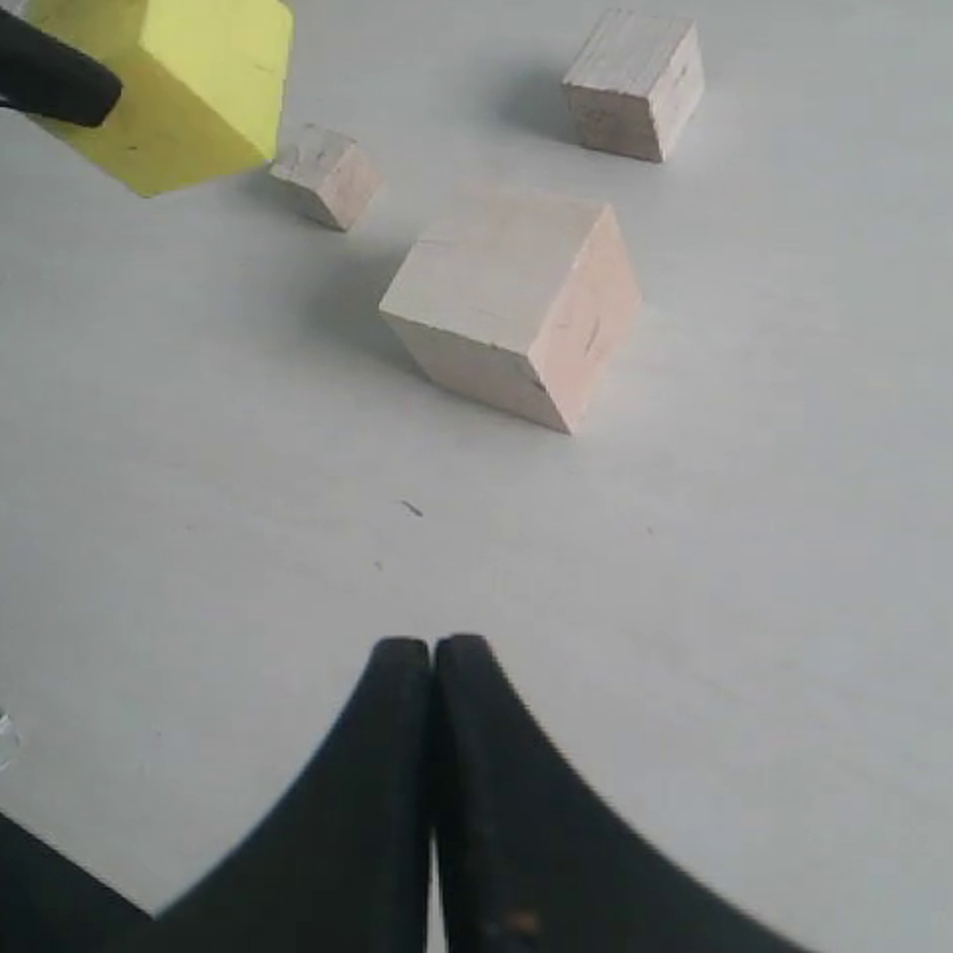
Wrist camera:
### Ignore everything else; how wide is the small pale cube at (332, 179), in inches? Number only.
2

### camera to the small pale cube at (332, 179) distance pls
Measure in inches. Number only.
22

